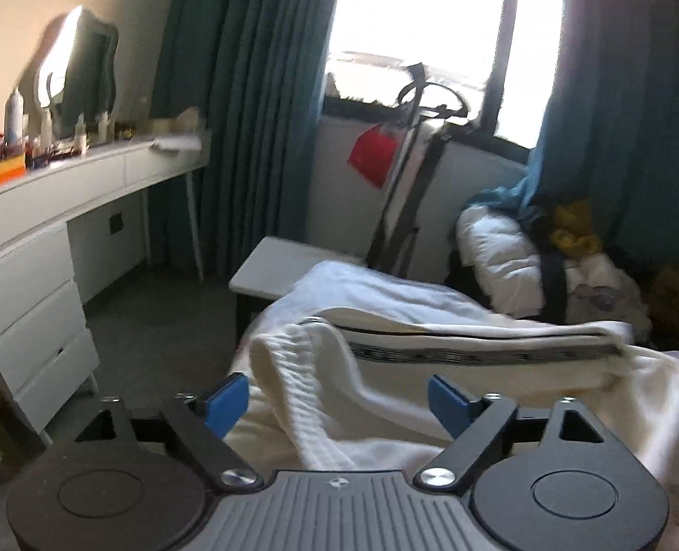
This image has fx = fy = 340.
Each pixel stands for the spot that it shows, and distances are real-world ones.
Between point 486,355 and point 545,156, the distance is 1290 mm.
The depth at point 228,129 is 1420 mm.
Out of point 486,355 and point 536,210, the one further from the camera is point 536,210.
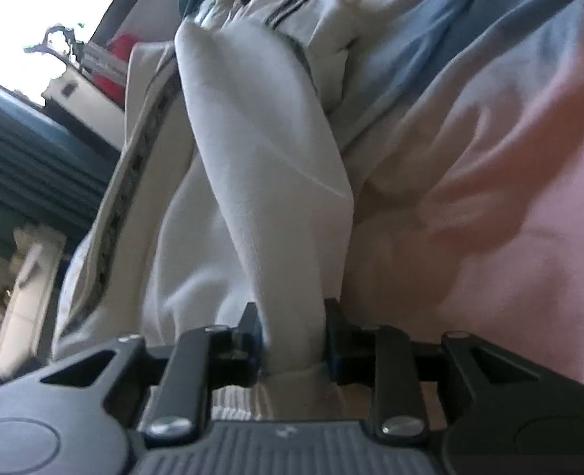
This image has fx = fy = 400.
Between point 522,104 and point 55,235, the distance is 2023 mm.
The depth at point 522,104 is 170 mm.
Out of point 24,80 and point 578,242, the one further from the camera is point 24,80.
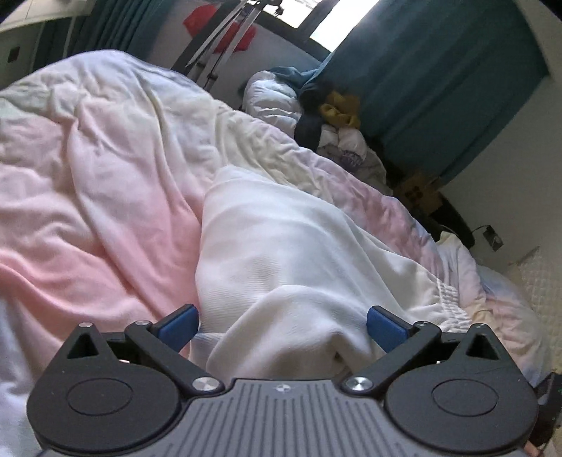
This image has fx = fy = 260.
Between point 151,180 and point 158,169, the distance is 28 mm.
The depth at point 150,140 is 320 mm.
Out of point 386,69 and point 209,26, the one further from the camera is point 386,69.
